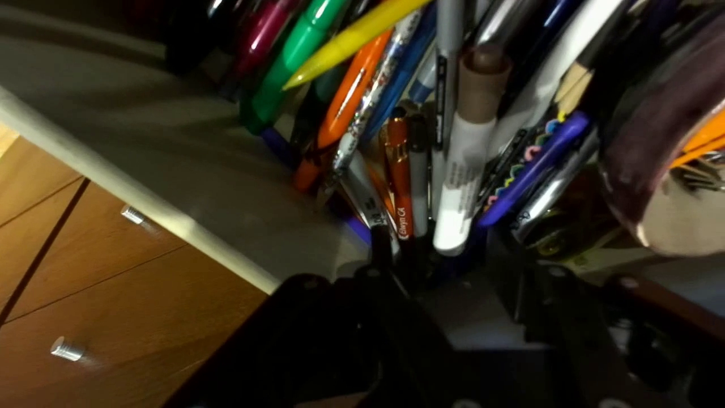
From this vantage point, how far off is the orange pen @ (x=354, y=85)? Spell it out. Seventeen centimetres.
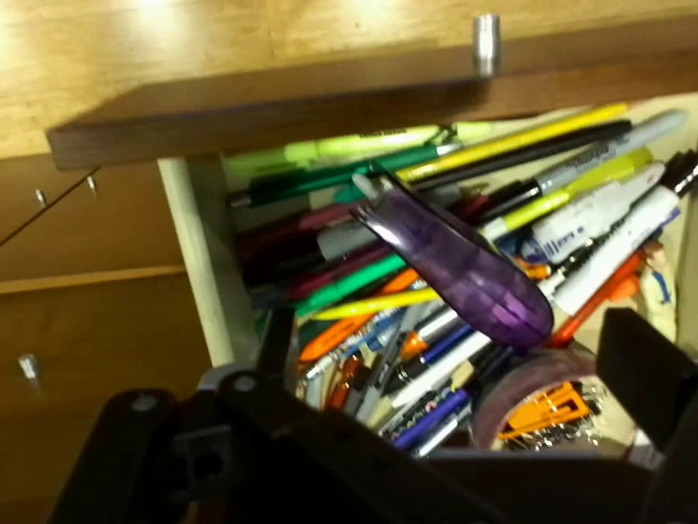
From this vantage point, how far off is the round container @ (x=493, y=415)? Spell it out. Thirty-four centimetres.
